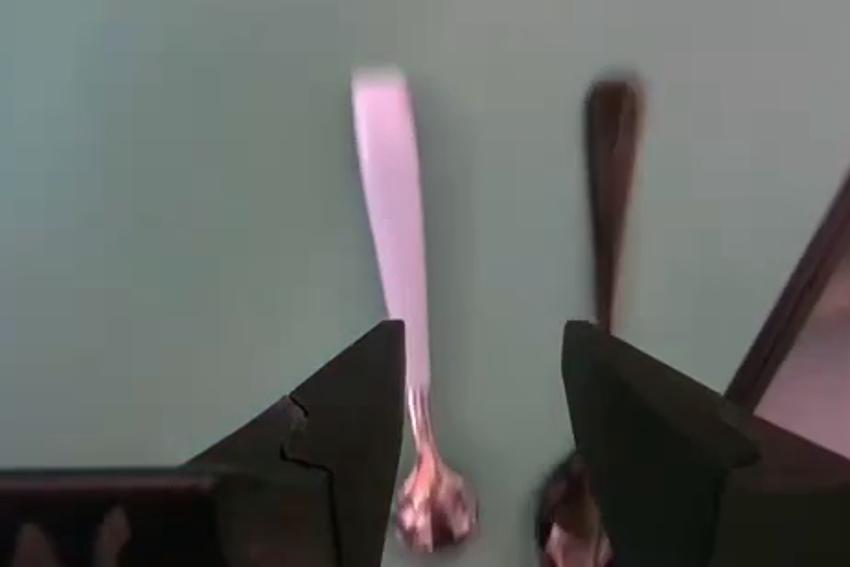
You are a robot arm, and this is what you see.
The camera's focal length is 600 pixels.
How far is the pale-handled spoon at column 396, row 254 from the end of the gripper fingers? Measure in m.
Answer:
Close to 0.060 m.
